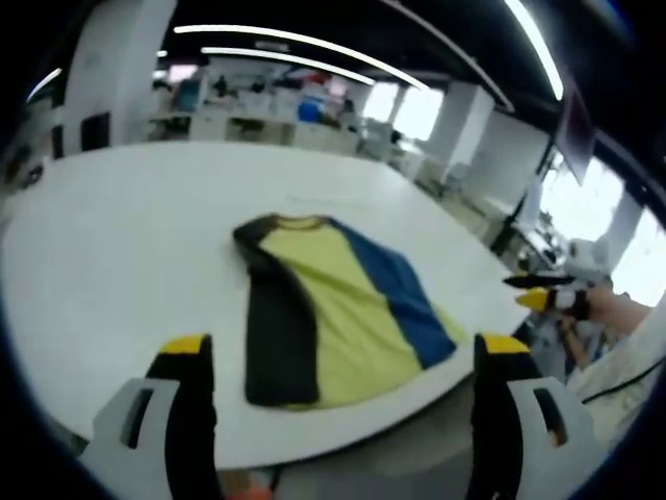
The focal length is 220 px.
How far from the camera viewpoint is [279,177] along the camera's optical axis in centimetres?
71.4

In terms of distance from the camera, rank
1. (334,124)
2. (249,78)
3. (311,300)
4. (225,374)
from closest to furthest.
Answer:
(225,374) < (311,300) < (334,124) < (249,78)

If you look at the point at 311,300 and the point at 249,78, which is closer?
the point at 311,300

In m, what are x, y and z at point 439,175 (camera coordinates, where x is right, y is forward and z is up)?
(1.994, 4.069, 1.395)

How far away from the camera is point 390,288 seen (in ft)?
1.38

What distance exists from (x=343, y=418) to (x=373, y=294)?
0.730 ft

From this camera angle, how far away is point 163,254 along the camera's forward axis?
0.31 m

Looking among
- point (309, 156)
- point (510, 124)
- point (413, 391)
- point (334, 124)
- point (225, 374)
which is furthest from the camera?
point (510, 124)

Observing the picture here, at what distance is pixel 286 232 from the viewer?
46.9 centimetres

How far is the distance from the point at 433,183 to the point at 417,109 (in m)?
3.44

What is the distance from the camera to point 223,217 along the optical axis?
0.45 meters

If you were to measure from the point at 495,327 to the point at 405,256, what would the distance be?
30.0 cm

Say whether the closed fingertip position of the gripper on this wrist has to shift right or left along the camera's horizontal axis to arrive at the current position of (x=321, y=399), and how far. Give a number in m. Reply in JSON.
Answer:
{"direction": "left", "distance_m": 0.023}

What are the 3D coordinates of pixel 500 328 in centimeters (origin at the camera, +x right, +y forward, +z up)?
(38.4, 40.8, -20.6)

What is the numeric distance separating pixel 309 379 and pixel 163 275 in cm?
28.4

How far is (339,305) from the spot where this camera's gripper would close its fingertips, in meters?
0.23

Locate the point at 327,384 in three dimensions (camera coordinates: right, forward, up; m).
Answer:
(-0.019, 0.240, -0.178)

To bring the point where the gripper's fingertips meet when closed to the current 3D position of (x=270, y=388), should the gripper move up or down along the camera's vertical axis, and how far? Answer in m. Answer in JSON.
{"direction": "down", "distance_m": 0.117}

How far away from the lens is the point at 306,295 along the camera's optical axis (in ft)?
1.11

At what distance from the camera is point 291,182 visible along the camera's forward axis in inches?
27.80

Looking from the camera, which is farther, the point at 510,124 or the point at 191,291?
the point at 510,124

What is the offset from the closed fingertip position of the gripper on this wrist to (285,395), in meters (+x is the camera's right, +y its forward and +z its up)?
(-0.062, 0.081, -0.123)

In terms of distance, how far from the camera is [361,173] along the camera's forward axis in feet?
3.38

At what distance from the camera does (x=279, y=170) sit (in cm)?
77.2

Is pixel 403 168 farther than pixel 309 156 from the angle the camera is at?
Yes

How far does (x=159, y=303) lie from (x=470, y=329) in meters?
0.57

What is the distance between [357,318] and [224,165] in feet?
2.27
